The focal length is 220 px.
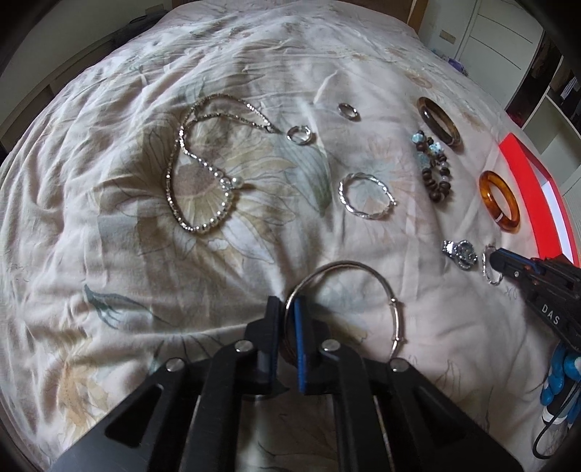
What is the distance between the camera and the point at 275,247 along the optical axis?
0.118 meters

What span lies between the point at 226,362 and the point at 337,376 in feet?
0.127

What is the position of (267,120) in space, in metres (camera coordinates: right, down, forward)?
(-0.016, -0.101, 0.161)

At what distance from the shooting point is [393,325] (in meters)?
0.109

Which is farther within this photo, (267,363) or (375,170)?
(375,170)

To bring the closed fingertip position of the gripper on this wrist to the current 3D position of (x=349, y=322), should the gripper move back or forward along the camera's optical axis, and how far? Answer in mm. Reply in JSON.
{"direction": "back", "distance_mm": 21}

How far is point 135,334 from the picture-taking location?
0.250 feet

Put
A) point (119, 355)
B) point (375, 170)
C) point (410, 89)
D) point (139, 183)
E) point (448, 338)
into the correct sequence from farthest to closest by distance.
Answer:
point (410, 89)
point (375, 170)
point (139, 183)
point (448, 338)
point (119, 355)

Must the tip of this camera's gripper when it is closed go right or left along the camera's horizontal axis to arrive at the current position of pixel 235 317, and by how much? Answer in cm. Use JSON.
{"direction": "left", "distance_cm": 2.5}

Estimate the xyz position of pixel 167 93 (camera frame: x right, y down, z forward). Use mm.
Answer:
(-115, -144, 154)

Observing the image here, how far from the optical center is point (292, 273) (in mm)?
115

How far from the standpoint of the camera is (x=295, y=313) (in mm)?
102

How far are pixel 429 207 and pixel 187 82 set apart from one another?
0.802 feet

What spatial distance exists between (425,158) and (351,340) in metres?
0.167

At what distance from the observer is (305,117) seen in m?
0.167

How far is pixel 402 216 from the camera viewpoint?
0.137 m

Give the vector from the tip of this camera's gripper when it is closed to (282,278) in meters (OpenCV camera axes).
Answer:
(-0.002, -0.017, -0.018)

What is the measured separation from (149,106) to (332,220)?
0.647 ft

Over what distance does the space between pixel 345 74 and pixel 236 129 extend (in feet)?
0.592

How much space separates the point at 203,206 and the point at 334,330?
101mm

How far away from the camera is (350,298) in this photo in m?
0.115

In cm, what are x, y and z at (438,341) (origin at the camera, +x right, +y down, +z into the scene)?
(8.6, 5.5, 9.7)

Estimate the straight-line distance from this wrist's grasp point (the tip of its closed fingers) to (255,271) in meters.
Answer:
0.033

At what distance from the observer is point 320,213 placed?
0.434ft

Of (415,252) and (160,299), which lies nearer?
(160,299)

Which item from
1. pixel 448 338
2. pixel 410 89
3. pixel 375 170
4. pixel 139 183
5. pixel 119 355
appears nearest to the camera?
pixel 119 355

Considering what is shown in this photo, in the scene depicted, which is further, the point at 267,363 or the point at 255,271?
the point at 255,271
